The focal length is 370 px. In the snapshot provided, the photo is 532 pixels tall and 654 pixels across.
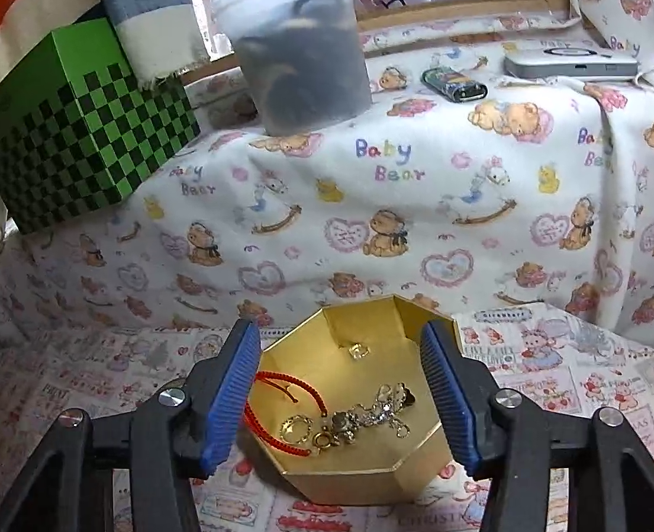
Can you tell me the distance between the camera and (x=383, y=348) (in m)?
0.242

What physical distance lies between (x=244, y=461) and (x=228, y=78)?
1.004 feet

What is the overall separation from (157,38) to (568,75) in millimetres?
287

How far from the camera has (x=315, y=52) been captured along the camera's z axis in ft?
0.601

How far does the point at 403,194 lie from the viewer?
0.202 metres

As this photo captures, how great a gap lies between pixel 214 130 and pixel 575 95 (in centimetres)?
29.3

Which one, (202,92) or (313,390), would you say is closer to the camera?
(313,390)

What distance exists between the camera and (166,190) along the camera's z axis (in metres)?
0.234

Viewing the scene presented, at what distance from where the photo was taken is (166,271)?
28.4 centimetres

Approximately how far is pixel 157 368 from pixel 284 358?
136 millimetres

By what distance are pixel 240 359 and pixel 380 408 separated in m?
0.127

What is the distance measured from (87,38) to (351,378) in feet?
0.970

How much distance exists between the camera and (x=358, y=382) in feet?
0.740

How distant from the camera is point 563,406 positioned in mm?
167

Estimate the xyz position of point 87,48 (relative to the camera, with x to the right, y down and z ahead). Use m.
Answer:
(-0.167, -0.142, 0.175)

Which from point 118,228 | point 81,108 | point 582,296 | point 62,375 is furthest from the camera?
point 62,375

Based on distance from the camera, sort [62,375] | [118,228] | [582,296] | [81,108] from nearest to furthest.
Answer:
[81,108] → [582,296] → [118,228] → [62,375]

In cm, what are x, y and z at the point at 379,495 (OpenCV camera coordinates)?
(2.3, 10.9, 14.5)

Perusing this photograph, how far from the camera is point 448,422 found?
0.085m

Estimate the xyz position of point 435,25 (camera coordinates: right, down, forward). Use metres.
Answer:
(0.087, -0.191, 0.235)

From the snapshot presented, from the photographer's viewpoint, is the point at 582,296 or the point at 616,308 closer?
the point at 616,308

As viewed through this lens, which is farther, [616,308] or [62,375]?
[62,375]

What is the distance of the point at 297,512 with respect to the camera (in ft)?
0.534
